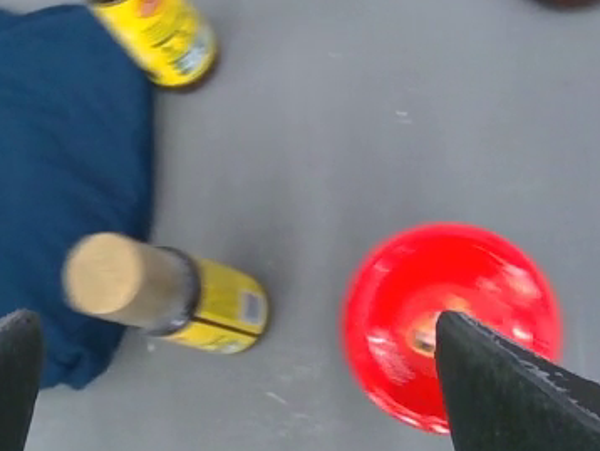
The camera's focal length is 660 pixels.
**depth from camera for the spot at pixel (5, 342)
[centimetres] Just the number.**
12.2

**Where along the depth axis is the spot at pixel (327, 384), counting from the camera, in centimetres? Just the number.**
34.4

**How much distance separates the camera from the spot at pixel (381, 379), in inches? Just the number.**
8.2

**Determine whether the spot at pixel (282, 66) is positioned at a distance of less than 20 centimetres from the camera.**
No.

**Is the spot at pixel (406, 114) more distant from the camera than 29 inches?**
No.

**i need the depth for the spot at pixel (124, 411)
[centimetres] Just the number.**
36.3

